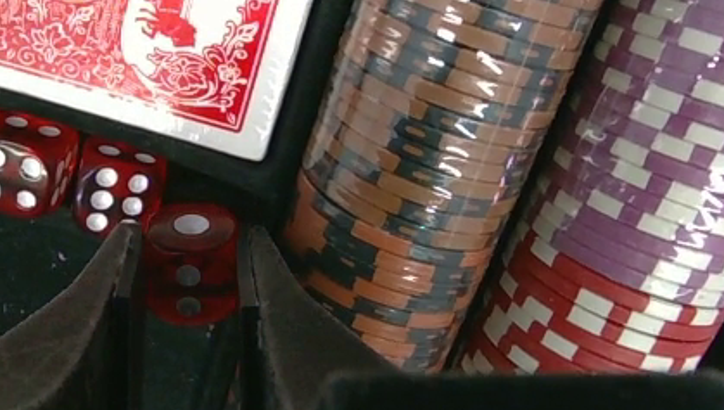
Question: Can you tell how far the spot at [120, 350] is from the camera in mm?
Answer: 83 mm.

Question: I want to know how far the spot at [21, 35] is from the camera. (Unit: mm)
Answer: 134 mm.

Question: Check whether the distance from the camera to the spot at [650, 227] is below 61 mm.
Answer: No.

Question: At what distance from the camera does the spot at [714, 147] appear in mm?
Answer: 129 mm.

Question: Is it the spot at [80, 300] or the spot at [427, 189] that's farther from the camera?
Answer: The spot at [427, 189].

Question: Estimate how far from the lens the spot at [76, 402] is. (Unit: mm)
Answer: 63 mm.

